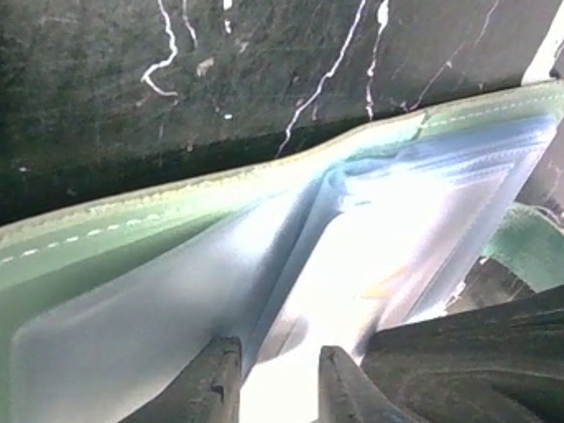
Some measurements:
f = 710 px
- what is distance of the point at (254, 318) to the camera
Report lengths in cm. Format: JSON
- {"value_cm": 14.3}
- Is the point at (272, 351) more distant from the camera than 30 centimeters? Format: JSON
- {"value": false}
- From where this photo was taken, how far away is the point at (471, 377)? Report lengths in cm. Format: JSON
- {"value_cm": 15.8}
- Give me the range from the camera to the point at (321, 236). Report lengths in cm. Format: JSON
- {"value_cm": 13.0}
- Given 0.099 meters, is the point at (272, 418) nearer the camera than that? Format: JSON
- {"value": false}
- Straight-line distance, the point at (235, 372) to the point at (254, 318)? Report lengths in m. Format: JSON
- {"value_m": 0.014}
